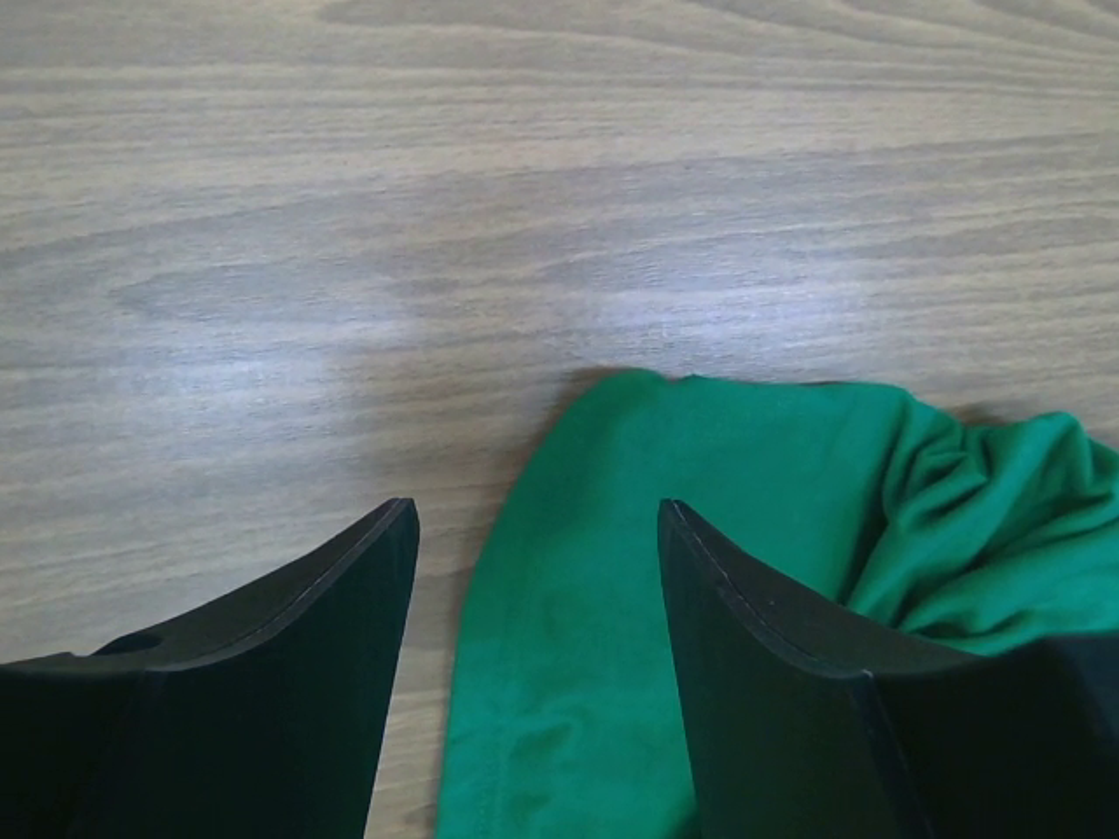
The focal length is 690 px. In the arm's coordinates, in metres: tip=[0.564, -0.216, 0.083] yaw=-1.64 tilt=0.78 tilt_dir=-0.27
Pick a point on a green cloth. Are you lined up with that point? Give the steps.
Green cloth: pixel (969, 537)
Where the gripper would land, going straight down: (507, 470)
Error right in the picture ≈ 0.132 m
Error up in the picture ≈ -0.021 m
Picture right, in the arm's axes = (cos(yaw), sin(yaw)) = (cos(-1.64), sin(-1.64)) = (-0.069, -0.998)
Picture up, in the arm's axes = (-sin(yaw), cos(yaw)) = (0.998, -0.069)
Move = error right × picture right + error up × picture up = 0.132 × (-0.069, -0.998) + (-0.021) × (0.998, -0.069) = (-0.030, -0.130) m
Goal = tip + move = (0.564, -0.216) + (-0.030, -0.130) = (0.534, -0.346) m
Distance to move = √((-0.030)² + (-0.130)²) = 0.133 m
Lined up (within 0.02 m)? 0.133 ≥ 0.02, so no
